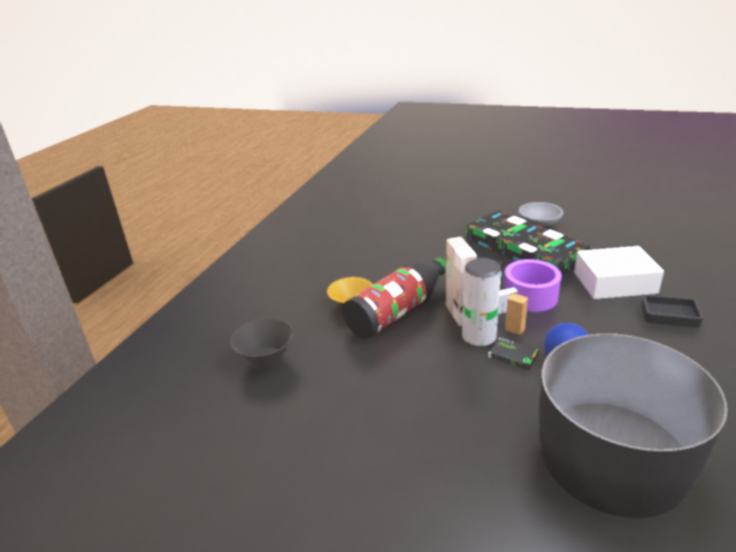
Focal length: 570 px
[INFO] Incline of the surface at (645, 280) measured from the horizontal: 90°
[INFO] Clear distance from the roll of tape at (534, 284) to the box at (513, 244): 0.033 m
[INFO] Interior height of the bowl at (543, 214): 0.028 m
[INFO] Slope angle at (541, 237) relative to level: 0°
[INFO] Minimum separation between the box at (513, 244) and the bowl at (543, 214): 0.018 m
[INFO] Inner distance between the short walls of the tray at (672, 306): 0.074 m
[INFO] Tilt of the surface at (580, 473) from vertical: 5°
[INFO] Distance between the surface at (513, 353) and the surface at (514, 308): 0.076 m
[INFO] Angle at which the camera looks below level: 31°
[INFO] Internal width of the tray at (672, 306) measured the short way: 0.051 m
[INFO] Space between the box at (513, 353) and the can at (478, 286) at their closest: 0.006 m
